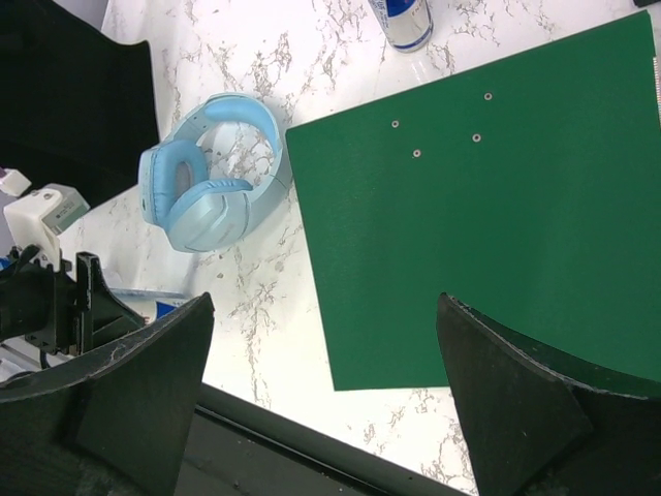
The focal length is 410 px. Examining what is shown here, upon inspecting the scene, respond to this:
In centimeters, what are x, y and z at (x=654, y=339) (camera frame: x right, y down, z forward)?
(25.6, 7.1, 31.4)

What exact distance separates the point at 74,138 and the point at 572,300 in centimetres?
61.5

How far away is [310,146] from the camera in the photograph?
415 millimetres

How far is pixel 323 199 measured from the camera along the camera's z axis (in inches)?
16.35

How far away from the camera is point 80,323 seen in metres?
0.372

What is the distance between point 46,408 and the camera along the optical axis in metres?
0.062

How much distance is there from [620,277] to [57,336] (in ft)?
1.592

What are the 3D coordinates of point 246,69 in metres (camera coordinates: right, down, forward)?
(-0.117, -0.255, 0.571)

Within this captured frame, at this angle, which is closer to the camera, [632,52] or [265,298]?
[632,52]

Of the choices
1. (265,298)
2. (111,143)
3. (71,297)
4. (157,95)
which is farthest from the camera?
(157,95)

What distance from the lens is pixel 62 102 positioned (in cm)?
53.8

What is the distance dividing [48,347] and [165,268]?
22.4cm

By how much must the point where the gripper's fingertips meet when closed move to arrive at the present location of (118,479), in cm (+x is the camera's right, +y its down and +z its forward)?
(-4.2, 2.7, -6.6)

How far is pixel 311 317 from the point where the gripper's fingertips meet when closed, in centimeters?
32.5

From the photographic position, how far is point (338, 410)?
0.437 metres

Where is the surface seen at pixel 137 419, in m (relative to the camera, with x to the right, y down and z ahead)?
(-0.043, 0.039, 0.091)

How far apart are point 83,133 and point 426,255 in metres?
0.491

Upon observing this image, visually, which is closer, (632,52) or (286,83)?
(632,52)

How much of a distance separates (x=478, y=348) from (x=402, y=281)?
28.9cm

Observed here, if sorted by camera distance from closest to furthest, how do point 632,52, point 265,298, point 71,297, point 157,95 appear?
point 632,52
point 71,297
point 265,298
point 157,95

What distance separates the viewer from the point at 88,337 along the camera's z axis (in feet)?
1.227

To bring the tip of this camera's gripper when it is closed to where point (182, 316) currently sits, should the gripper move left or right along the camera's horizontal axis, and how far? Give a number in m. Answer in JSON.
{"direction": "left", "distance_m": 0.042}

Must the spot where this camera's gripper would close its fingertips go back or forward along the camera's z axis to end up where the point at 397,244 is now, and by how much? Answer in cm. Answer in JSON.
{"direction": "forward", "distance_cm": 24.2}

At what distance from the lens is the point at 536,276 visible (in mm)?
345

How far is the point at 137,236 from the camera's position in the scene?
62.0cm

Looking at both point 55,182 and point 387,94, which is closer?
point 387,94

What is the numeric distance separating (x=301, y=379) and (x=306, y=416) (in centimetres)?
4.1
